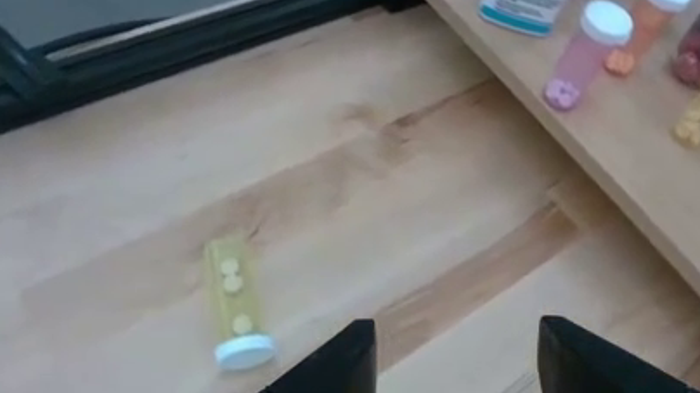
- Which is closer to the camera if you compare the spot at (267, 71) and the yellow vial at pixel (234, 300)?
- the yellow vial at pixel (234, 300)
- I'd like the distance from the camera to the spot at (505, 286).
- 31.4 cm
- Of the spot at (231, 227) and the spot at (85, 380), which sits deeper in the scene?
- the spot at (231, 227)
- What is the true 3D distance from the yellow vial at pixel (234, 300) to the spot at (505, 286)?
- 15.0 cm
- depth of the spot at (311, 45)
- 39.7 cm
